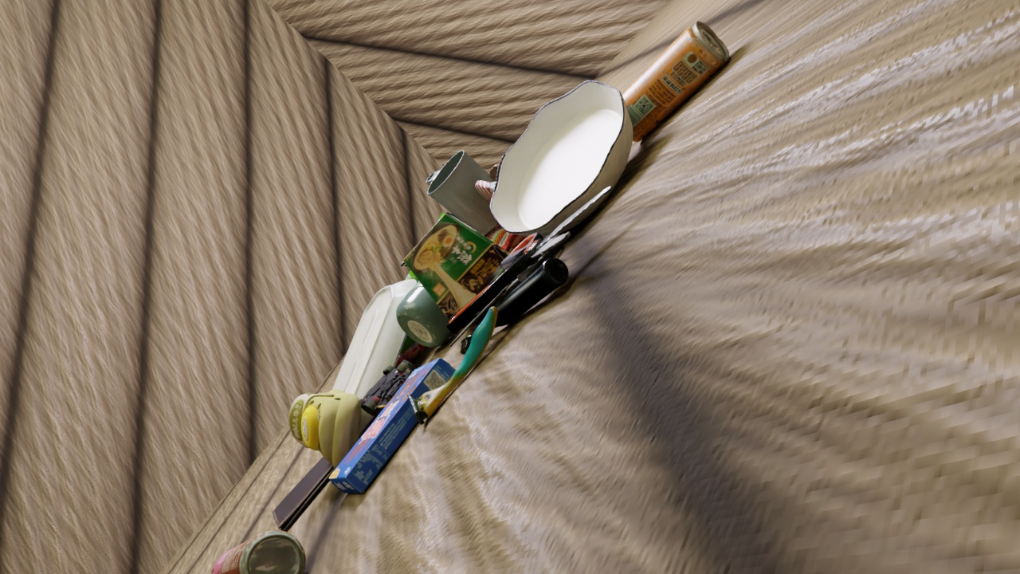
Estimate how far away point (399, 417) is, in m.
0.757
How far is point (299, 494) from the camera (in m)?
0.958
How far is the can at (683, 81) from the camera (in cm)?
85.5
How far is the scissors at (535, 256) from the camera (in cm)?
70.9
